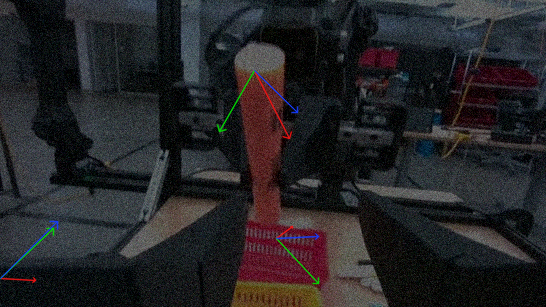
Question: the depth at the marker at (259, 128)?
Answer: 0.12 m.

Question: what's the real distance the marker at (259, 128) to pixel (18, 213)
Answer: 2.60 m.

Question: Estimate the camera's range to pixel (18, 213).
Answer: 1.93 m.

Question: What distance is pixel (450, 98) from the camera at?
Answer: 4.35 m.

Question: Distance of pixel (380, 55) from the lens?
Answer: 2.11 m.

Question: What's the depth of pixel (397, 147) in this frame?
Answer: 0.21 m.

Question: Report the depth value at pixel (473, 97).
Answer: 4.45 m.

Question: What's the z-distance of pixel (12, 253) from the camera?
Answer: 1.55 m.

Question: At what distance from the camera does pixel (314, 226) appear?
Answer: 0.55 m.

